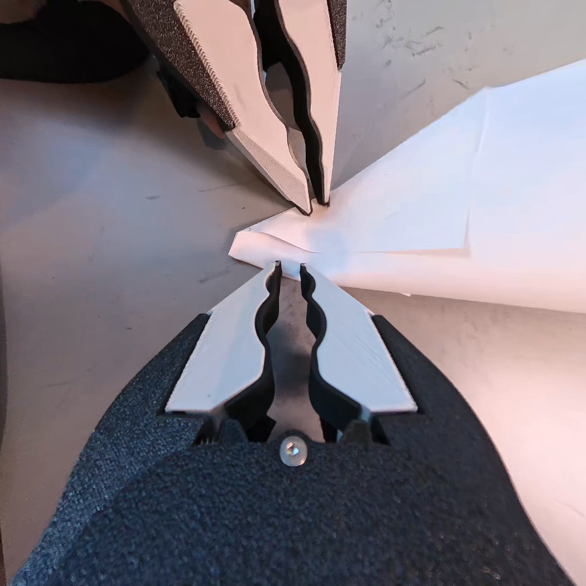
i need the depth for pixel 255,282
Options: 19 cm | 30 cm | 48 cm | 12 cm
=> 12 cm
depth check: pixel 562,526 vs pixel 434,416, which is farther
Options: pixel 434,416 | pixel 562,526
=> pixel 562,526
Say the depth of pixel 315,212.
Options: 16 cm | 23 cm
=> 16 cm
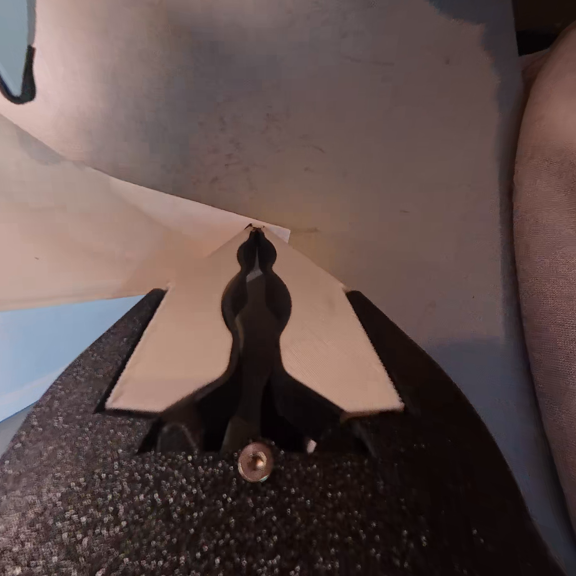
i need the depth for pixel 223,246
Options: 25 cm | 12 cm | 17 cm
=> 12 cm
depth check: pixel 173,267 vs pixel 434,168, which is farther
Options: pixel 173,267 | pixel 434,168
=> pixel 434,168
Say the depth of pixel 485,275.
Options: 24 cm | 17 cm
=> 17 cm
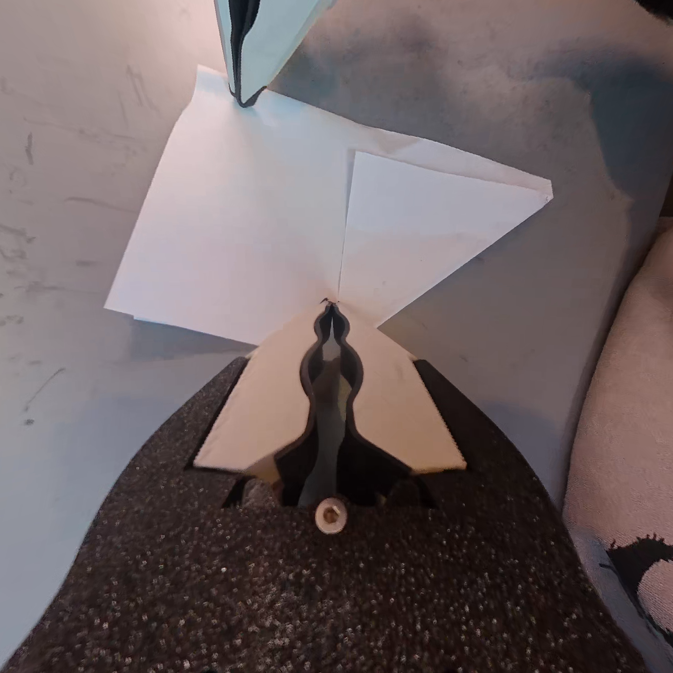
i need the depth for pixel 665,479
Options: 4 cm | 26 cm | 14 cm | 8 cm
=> 14 cm
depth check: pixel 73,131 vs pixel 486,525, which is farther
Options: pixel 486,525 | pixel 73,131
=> pixel 73,131
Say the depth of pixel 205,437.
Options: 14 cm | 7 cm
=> 7 cm
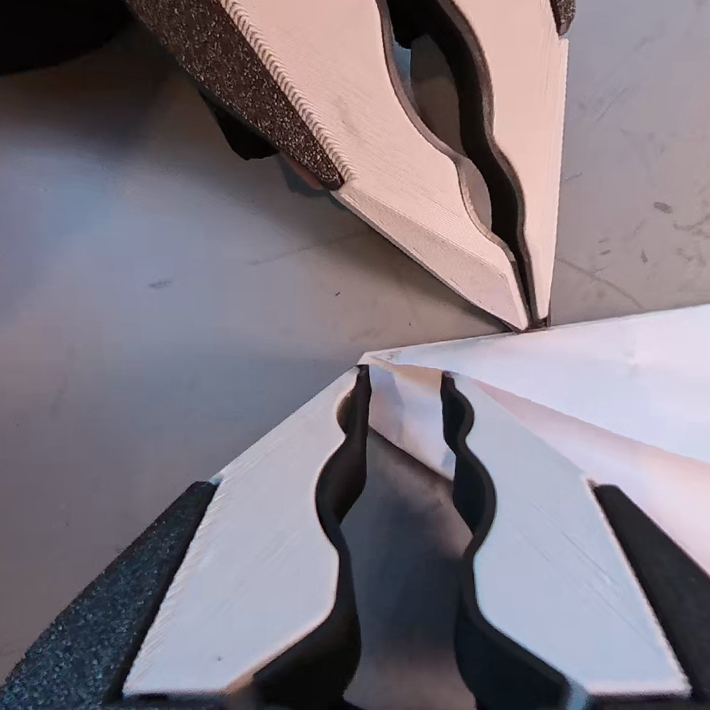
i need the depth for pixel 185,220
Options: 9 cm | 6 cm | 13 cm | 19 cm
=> 19 cm
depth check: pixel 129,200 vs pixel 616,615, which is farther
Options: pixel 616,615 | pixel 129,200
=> pixel 129,200
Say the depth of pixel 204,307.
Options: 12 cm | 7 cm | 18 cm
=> 18 cm
